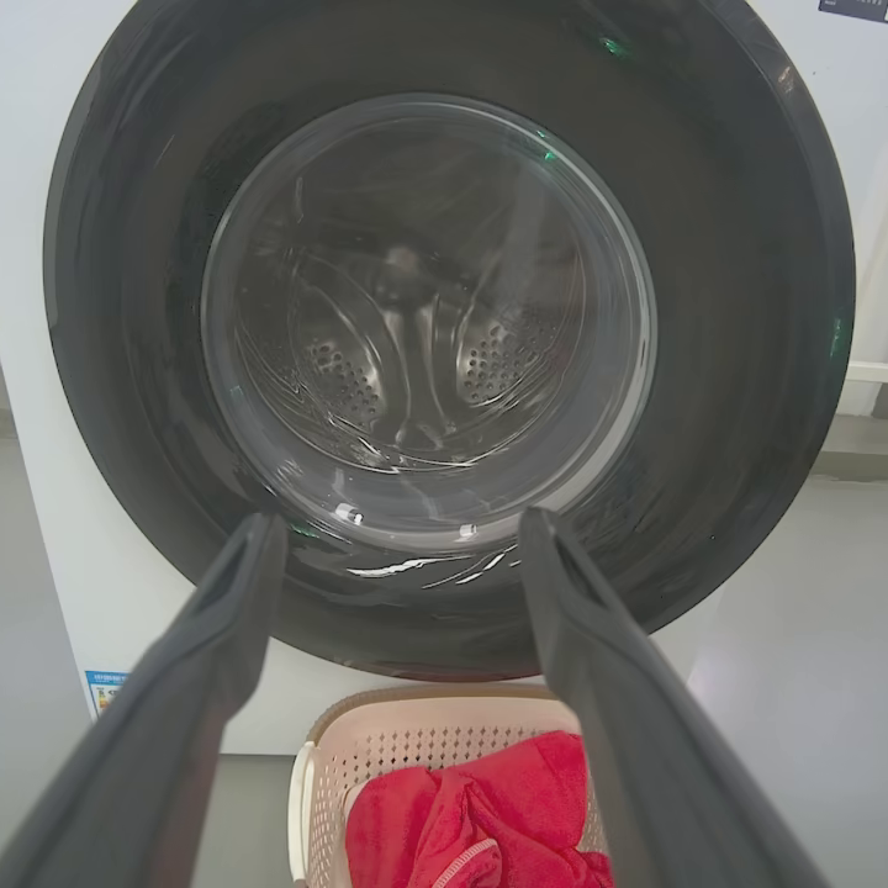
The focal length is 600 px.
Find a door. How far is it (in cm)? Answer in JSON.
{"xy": [746, 308], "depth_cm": 36.8}
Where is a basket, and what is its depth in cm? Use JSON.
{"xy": [374, 752], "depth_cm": 54.7}
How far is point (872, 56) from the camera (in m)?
0.363
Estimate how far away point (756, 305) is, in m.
0.364
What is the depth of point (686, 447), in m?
0.417
